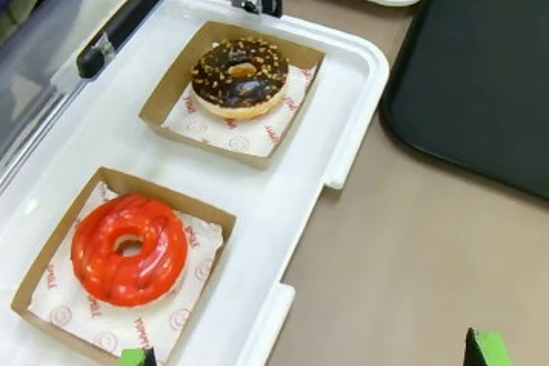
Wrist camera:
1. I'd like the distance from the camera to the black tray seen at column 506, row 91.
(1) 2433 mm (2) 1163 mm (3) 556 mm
(3) 556 mm
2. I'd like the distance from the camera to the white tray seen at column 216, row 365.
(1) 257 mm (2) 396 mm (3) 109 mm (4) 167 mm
(2) 396 mm
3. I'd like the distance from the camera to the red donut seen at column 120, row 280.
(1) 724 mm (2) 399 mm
(2) 399 mm
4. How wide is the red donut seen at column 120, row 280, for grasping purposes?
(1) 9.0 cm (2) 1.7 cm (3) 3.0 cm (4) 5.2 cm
(1) 9.0 cm
